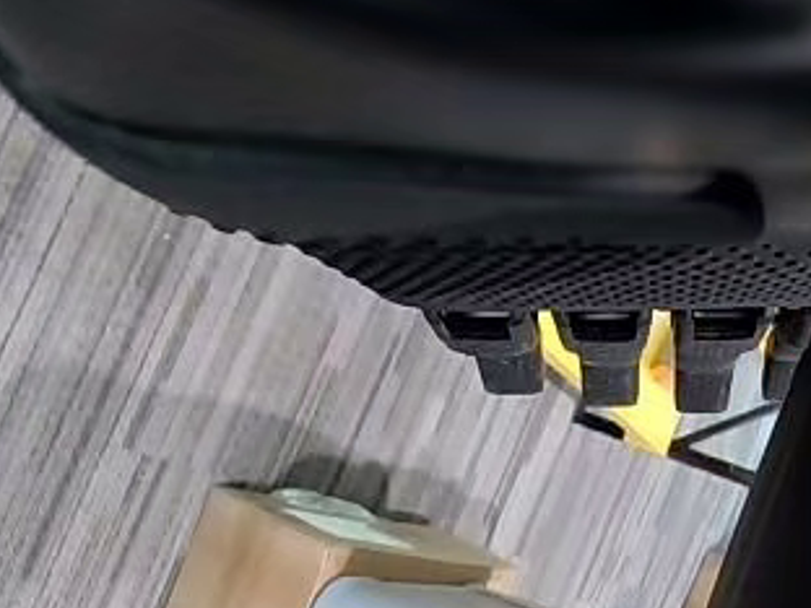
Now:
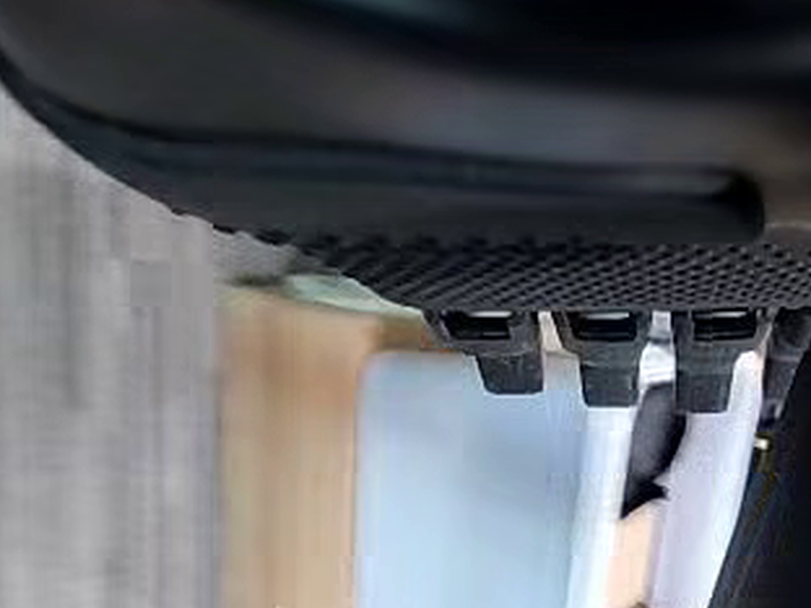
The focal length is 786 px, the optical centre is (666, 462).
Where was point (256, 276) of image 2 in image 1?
[250, 483]
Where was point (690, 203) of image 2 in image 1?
on the gripper
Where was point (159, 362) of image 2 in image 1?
[125, 540]
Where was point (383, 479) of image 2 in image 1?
out of view
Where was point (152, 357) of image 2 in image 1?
[120, 535]
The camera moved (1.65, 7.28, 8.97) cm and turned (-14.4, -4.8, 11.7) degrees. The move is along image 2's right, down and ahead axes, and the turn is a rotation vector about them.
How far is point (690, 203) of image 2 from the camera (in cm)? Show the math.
Same point in image 1: it moves with the camera, so can't triangulate
Depth ≈ 6.1 cm
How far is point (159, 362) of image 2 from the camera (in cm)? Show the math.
Same point in image 1: (125, 540)
Lens distortion: small
With the camera's turn undone = (125, 540) rotated by (14.4, 4.8, -11.7) degrees = (227, 440)
Parallax in y = 440 - 362 = 78 px
Pixels from centre = 440 - 462 = -22 px
Depth = (focal length × move down - pixels from centre × move ahead) / parallax = (786 × 7.28 - (-22) × 8.97) / 78 = (5722.08 - (-197.34)) / 78 = 5919.42 / 78 = 75.9 cm
